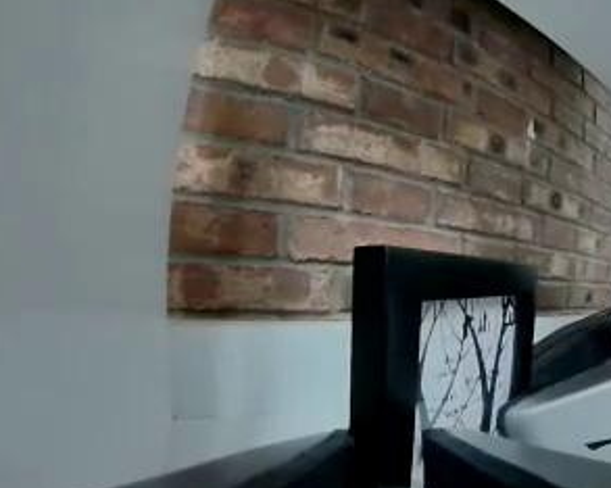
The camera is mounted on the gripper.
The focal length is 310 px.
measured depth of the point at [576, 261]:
0.483 m
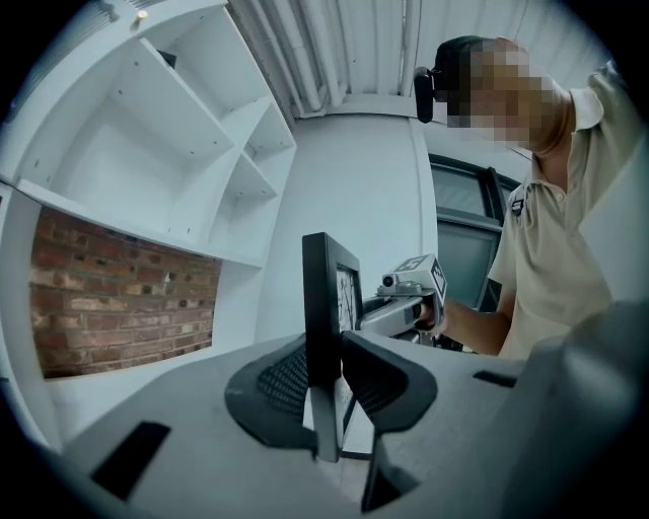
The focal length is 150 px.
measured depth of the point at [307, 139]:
1.117 m
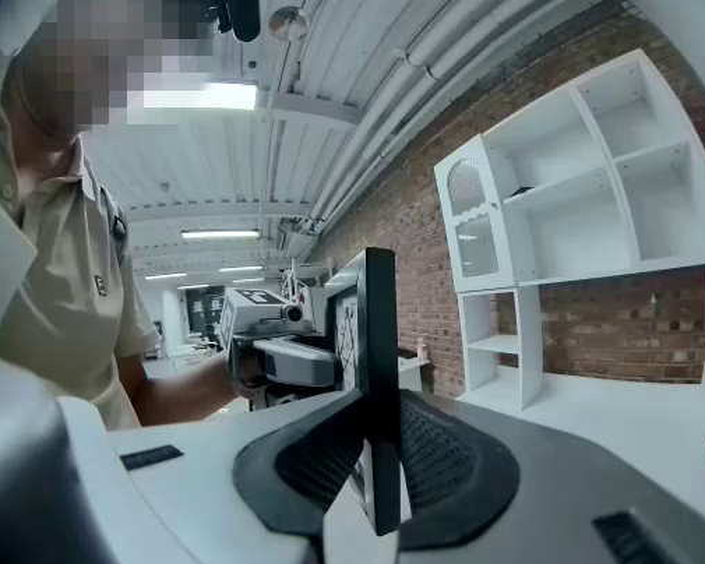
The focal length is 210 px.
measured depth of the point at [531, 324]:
0.660 m
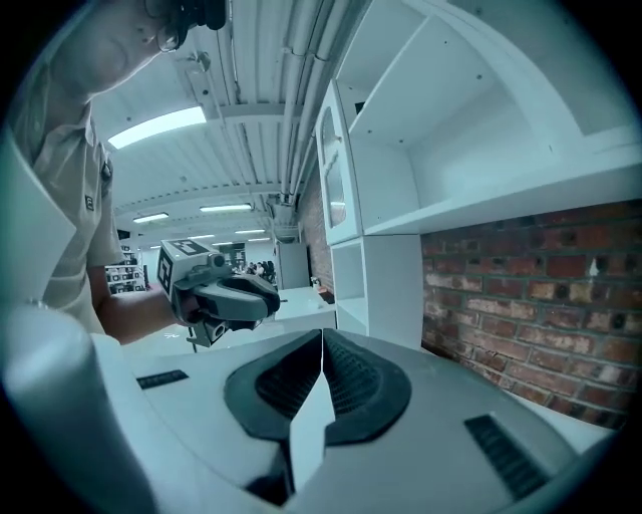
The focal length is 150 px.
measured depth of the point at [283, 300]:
1.745 m
